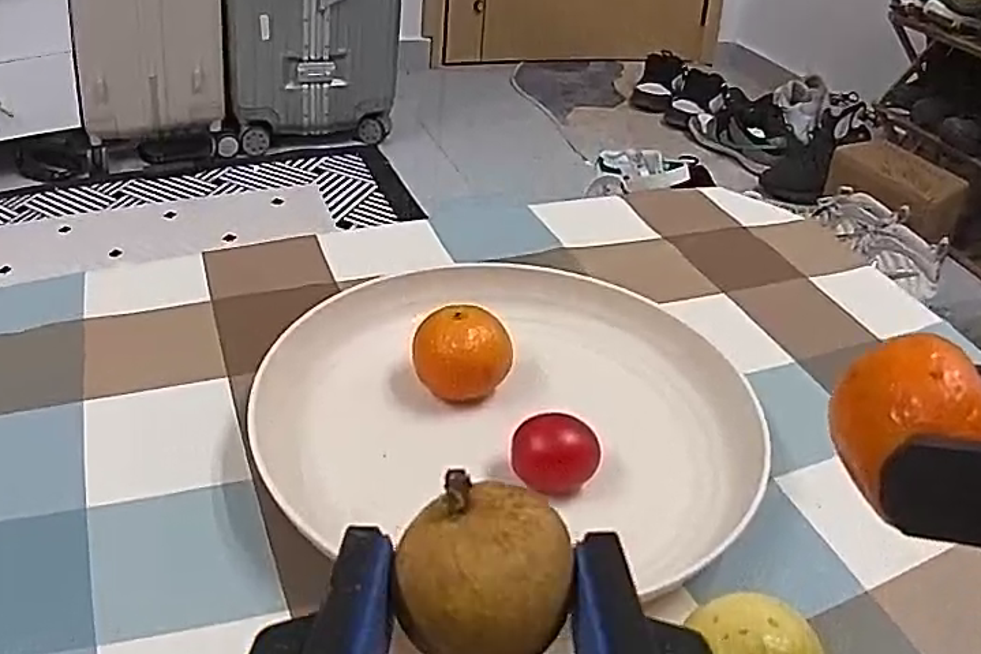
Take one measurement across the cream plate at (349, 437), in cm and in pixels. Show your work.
Actual span ≈ 19.9 cm
Opposite edges: (253, 385), (769, 456)
Apparent span = sqrt((769 - 253)^2 + (456 - 385)^2) = 521 px
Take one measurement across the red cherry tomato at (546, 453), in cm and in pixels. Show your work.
Actual span ≈ 3.3 cm
Opposite edges: (510, 453), (601, 453)
Apparent span = 601 - 510 = 91 px
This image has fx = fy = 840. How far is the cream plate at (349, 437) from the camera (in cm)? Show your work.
Distance from the camera = focal length * actual span / apparent span = 840 * 19.9 / 521 = 32.1 cm
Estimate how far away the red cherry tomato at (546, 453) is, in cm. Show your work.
Distance from the camera = focal length * actual span / apparent span = 840 * 3.3 / 91 = 30.5 cm
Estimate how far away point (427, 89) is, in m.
2.044
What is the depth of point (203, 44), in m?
1.498
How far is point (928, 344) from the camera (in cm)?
15.0
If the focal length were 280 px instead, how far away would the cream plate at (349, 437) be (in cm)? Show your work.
Distance from the camera = focal length * actual span / apparent span = 280 * 19.9 / 521 = 10.7 cm
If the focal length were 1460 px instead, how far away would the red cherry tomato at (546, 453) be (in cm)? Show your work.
Distance from the camera = focal length * actual span / apparent span = 1460 * 3.3 / 91 = 52.9 cm
